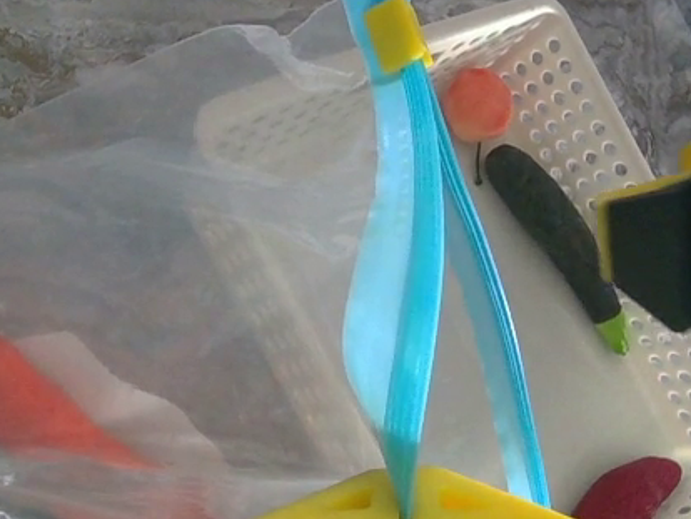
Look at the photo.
If you stretched a string from the dark red slice at pixel x=631, y=498 straight to the spot at x=39, y=137, how long would it be?
=> 38.5 cm
What distance separates the spot at x=534, y=211 from the camera?
=> 41.5 cm
What is the Euclidean distance between the spot at x=24, y=110 and the spot at x=636, y=162?
=> 34.0 cm
